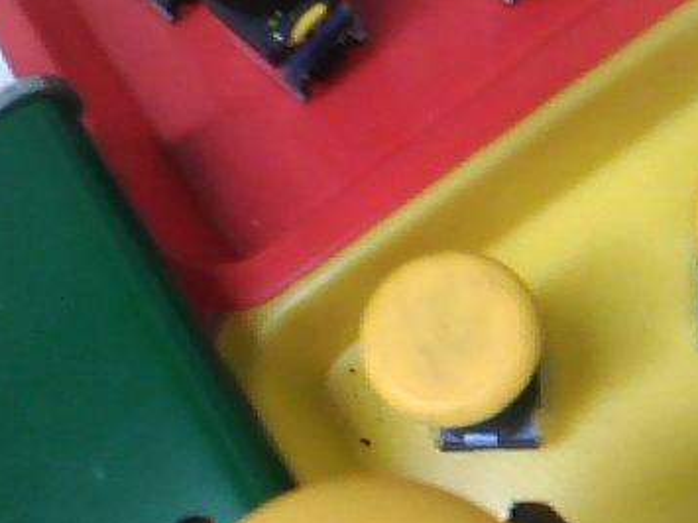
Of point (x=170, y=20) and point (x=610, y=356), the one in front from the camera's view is point (x=610, y=356).
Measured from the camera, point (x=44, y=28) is 31.6 cm away.
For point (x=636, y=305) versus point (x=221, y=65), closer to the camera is point (x=636, y=305).
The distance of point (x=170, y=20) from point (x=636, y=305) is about 17.7 cm.
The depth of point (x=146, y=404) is 22.3 cm.
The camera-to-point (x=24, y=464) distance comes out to 22.7 cm.
